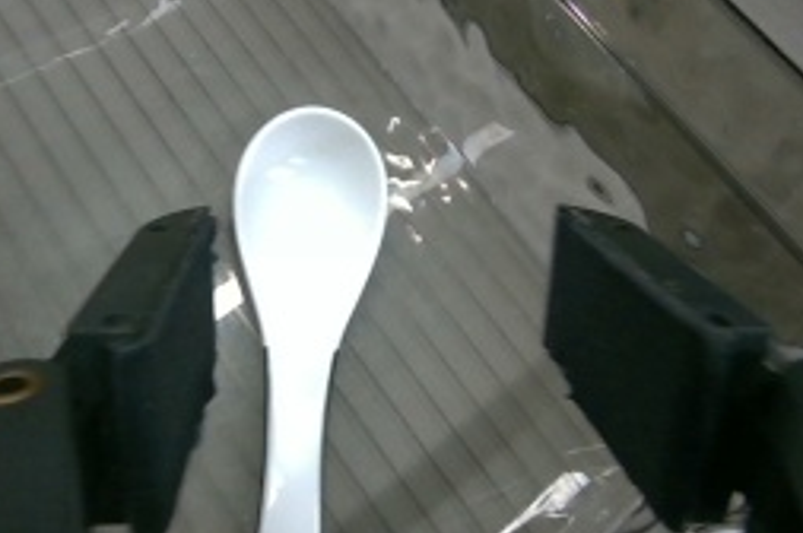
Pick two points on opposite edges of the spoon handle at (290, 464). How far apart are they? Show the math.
True span ≈ 1.2 cm
Edges: (267, 463), (318, 466)
Span in pixels = √((318 − 267)² + (466 − 463)²) = 51 px
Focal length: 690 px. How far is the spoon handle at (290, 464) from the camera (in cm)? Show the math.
Distance = focal length × true span / span in pixels = 690 × 1.2 / 51 = 16.2 cm
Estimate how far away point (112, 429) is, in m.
0.068
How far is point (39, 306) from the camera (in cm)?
18.5
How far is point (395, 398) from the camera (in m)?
0.192
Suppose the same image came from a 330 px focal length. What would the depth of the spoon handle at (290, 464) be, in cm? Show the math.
Distance = focal length × true span / span in pixels = 330 × 1.2 / 51 = 7.8 cm
